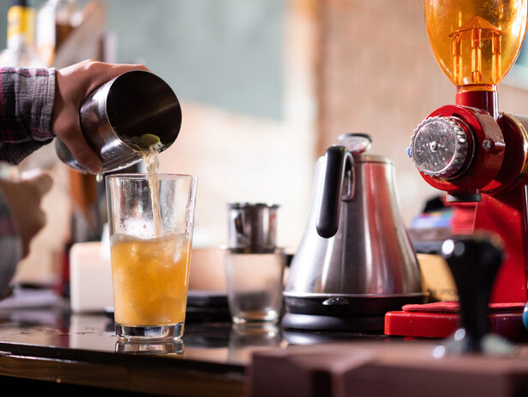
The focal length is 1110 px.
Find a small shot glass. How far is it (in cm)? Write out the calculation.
Location: (254, 284)
Edges: (254, 249), (254, 323)
Size in pixels = 323 - 249 = 74 px
True size ≈ 9.3 cm
Depth = focal length × true size / size in pixels = 1110 × 9.3 / 74 = 139.5 cm
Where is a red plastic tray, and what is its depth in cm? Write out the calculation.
Location: (449, 320)
Edges: (385, 320), (521, 320)
Size in pixels = 521 - 385 = 136 px
True size ≈ 13.9 cm
Depth = focal length × true size / size in pixels = 1110 × 13.9 / 136 = 113.4 cm
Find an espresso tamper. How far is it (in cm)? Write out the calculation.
Location: (473, 294)
Edges: (473, 235), (474, 352)
Size in pixels = √((474 - 473)² + (352 - 235)²) = 117 px
True size ≈ 8.9 cm
Depth = focal length × true size / size in pixels = 1110 × 8.9 / 117 = 84.4 cm
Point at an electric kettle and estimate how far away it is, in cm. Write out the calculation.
Location: (351, 245)
Edges: (342, 330), (363, 133)
Size in pixels = √((363 - 342)² + (330 - 133)²) = 198 px
True size ≈ 22.6 cm
Depth = focal length × true size / size in pixels = 1110 × 22.6 / 198 = 126.7 cm
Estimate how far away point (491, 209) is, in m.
1.252
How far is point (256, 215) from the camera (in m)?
1.404
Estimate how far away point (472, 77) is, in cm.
126.5
